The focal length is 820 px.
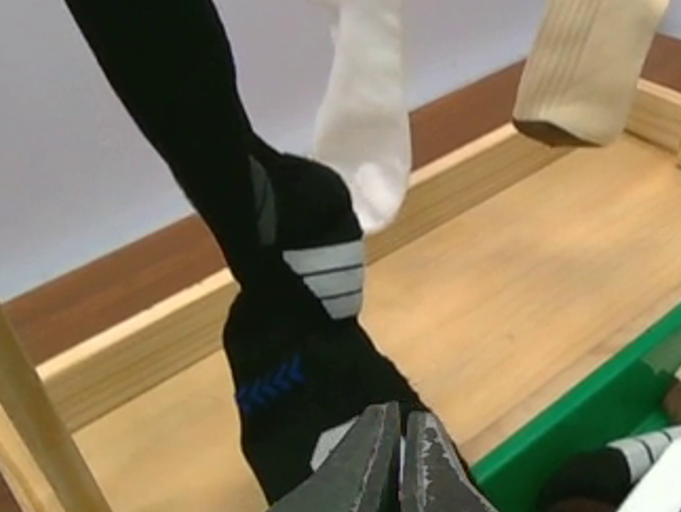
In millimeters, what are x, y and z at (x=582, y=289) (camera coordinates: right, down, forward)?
(170, 24, 561)

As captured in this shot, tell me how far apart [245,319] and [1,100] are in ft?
1.198

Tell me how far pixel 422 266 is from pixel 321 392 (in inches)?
9.23

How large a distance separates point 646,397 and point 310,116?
0.450 metres

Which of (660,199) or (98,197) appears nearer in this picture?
(660,199)

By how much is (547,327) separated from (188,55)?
332 mm

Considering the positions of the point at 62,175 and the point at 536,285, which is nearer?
the point at 536,285

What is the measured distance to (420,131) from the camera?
0.784 m

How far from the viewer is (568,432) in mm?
411

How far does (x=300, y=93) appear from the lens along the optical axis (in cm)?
77.6

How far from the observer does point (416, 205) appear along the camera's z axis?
623 millimetres

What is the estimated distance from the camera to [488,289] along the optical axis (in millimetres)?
575

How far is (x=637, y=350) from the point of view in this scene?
431 mm

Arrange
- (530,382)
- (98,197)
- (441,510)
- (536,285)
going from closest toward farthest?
(441,510), (530,382), (536,285), (98,197)

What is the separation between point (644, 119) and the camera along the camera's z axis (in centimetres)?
69.2

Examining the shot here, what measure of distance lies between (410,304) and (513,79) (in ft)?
1.217

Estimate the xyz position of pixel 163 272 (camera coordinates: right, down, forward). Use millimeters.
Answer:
(-136, 14, 664)

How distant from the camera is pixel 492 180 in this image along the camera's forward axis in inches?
25.94

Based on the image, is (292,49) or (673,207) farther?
(292,49)

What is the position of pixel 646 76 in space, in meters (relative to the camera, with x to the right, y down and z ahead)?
(0.313, -0.184, 0.818)

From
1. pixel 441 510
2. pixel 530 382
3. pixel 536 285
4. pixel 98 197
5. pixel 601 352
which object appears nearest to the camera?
pixel 441 510

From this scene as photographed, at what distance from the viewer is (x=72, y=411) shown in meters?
0.520

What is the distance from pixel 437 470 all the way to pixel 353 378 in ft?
0.948
